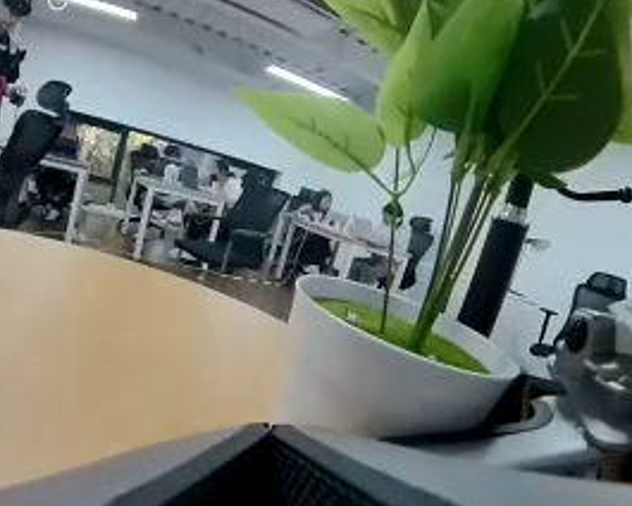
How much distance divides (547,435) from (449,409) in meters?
0.046

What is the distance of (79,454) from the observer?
16.9 cm

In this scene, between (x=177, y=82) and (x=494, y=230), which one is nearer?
(x=494, y=230)

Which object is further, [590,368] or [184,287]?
[184,287]

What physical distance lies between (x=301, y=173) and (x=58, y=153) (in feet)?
10.174

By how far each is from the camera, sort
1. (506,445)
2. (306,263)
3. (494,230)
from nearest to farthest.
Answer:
(506,445) < (494,230) < (306,263)

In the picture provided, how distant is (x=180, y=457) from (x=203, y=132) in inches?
195.98

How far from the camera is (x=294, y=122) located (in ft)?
0.548

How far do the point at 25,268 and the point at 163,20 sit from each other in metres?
4.814

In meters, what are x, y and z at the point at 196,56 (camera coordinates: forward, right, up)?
(4.194, -1.497, 2.586)

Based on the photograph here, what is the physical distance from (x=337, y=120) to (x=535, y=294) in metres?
3.572

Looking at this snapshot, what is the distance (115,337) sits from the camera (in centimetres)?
31.1

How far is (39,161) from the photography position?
1644 mm

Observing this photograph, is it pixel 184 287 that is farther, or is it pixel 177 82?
pixel 177 82

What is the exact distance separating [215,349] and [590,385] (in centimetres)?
32.0

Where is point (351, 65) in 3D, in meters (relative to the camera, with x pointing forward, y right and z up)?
(3.802, 0.437, 2.083)

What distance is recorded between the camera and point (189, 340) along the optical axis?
363mm

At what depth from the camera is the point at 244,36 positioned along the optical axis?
415.1cm

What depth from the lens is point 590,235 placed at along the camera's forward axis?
2.793m

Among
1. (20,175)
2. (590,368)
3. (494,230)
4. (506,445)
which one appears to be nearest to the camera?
(506,445)

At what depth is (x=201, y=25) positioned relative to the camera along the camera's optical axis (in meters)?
4.062

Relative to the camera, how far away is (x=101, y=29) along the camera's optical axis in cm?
362.9

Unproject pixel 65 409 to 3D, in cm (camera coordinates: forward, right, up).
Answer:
(19.8, -16.5, -10.8)
